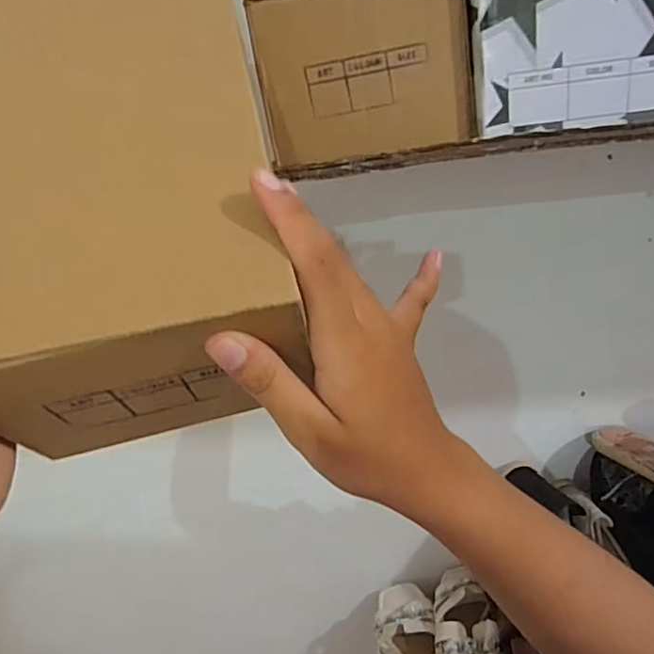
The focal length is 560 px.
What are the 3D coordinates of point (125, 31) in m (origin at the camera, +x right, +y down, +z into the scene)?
(-0.095, -0.142, 0.318)

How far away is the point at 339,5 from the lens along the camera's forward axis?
383 mm

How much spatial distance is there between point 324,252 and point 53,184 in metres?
0.130

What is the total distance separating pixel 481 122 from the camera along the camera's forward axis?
38.7 centimetres

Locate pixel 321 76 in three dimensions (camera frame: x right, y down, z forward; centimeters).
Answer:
(0.1, -15.9, 39.8)

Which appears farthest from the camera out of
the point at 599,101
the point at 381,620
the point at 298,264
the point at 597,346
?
the point at 381,620

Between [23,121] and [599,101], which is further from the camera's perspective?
[599,101]

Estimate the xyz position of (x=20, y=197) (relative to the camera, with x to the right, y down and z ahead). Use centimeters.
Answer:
(-12.3, -5.0, 26.0)

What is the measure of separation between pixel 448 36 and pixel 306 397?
276 millimetres

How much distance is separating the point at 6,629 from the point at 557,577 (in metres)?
1.293

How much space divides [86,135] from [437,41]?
0.225 metres

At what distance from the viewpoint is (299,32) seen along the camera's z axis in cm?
39.1

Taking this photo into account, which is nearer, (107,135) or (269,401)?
(269,401)

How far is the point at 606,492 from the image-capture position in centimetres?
67.7

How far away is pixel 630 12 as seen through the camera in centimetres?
35.3

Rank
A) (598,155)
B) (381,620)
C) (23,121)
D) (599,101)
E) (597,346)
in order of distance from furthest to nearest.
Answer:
(381,620)
(597,346)
(598,155)
(599,101)
(23,121)

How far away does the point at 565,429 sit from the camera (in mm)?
764

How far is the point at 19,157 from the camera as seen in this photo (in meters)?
0.271

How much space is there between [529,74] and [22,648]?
1.385 m

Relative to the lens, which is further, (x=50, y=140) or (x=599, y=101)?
(x=599, y=101)

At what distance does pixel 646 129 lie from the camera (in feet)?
1.099

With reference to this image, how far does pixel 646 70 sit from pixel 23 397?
0.392 metres

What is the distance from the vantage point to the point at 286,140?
41.3 cm
